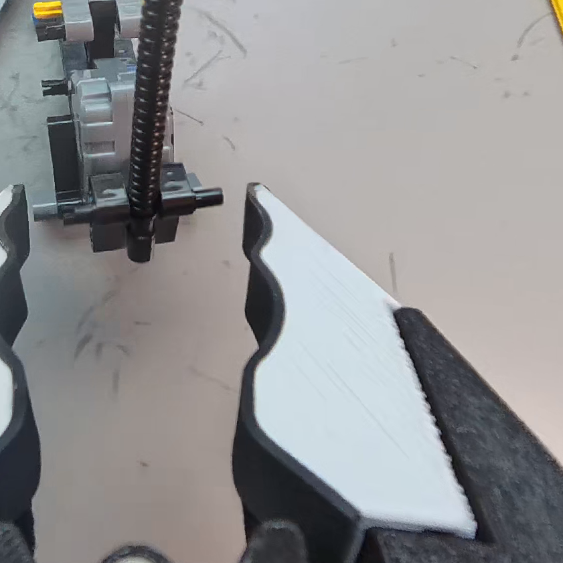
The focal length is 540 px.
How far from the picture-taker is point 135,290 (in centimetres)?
17.8

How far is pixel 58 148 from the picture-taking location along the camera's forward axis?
148 mm

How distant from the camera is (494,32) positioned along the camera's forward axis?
0.241 meters

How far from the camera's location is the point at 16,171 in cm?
16.4

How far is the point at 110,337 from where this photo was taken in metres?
0.173

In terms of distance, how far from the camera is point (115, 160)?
5.04 inches

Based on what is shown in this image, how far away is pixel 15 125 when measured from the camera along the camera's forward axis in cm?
16.5

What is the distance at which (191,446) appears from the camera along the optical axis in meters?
0.182

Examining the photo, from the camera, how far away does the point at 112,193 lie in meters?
0.121
